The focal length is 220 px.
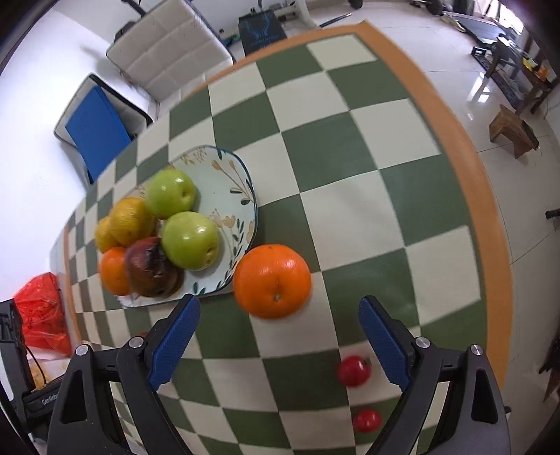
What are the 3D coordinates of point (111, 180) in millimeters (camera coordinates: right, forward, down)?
(-325, 317, -112)

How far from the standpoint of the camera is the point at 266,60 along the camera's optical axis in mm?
232

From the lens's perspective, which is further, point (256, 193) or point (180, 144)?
point (180, 144)

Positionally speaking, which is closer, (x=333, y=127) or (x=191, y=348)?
(x=333, y=127)

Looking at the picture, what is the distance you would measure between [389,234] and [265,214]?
0.12 meters

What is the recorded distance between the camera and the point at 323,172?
0.20m

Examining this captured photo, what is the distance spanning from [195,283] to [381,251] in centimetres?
18.1

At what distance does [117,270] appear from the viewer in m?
0.20

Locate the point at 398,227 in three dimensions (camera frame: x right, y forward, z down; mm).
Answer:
(107, 170, -9)

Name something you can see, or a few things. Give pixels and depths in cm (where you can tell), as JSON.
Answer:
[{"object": "wooden stool", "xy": [512, 131]}, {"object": "white chair", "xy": [171, 49]}, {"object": "floral plate", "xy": [227, 182], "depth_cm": 21.3}, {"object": "bright orange", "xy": [272, 281], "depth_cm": 14.9}, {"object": "blue panel", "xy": [97, 132]}, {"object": "red plastic bag", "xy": [43, 311]}]

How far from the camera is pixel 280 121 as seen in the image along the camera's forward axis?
0.21m

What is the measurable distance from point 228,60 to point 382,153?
85.8 cm

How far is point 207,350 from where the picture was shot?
21.7 cm

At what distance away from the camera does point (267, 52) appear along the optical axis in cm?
23.3

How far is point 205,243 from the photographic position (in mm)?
177

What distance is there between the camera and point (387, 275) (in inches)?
6.66

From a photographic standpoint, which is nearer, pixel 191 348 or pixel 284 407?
pixel 284 407

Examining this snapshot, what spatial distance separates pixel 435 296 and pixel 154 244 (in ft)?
0.89
